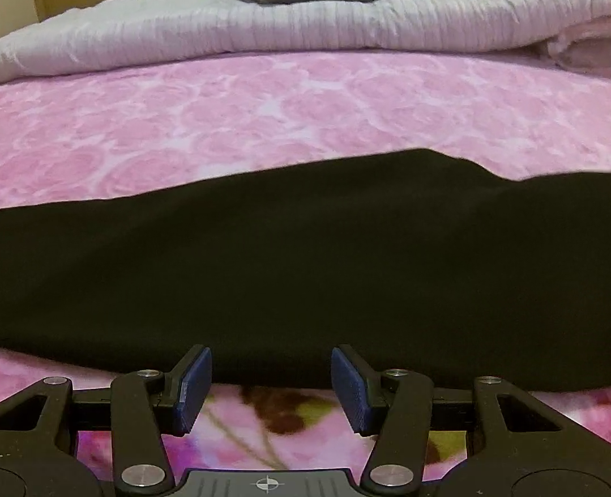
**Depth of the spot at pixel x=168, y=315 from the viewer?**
approximately 252 mm

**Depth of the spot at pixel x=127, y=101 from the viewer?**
approximately 636 mm

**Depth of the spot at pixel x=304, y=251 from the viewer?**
approximately 287 mm

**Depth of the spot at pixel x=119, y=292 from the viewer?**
approximately 270 mm

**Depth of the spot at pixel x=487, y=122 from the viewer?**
approximately 485 mm

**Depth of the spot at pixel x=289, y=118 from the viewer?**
approximately 530 mm

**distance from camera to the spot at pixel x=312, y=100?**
approximately 573 mm

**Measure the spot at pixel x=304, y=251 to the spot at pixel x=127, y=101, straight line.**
approximately 521 mm

